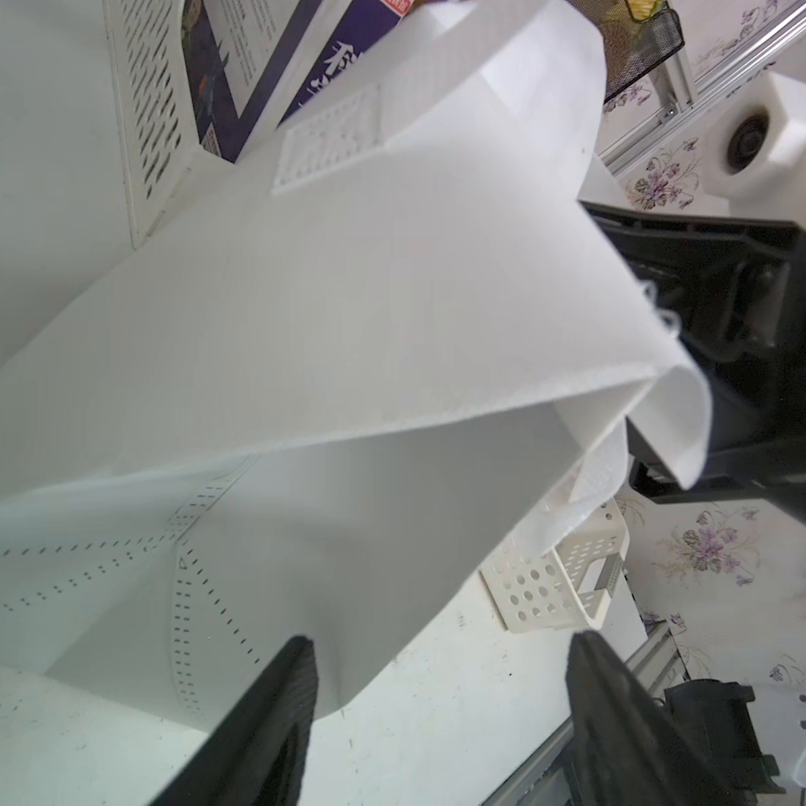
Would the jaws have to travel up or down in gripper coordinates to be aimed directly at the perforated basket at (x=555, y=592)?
You'd move down.
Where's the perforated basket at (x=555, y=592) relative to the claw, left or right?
My answer: right.
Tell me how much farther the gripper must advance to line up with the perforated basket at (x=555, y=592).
About 210 mm, forward only.
